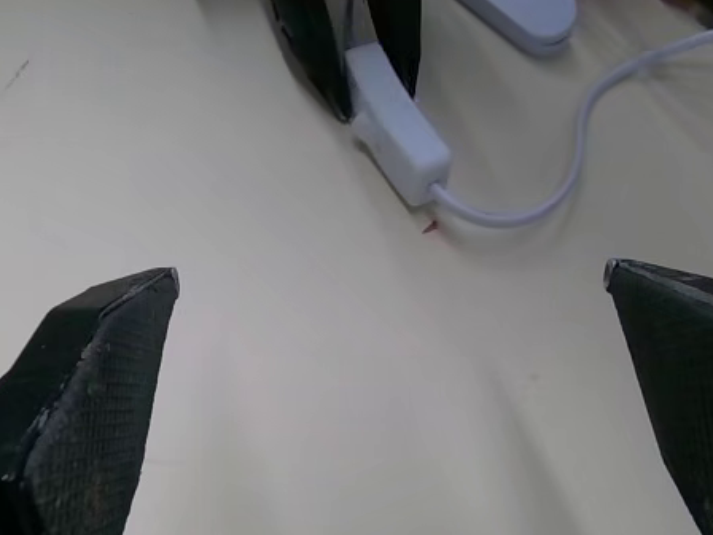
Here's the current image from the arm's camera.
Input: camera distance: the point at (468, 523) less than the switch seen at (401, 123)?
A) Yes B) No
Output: A
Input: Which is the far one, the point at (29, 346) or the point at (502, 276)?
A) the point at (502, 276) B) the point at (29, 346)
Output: A
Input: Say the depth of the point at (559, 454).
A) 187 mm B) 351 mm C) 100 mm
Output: A
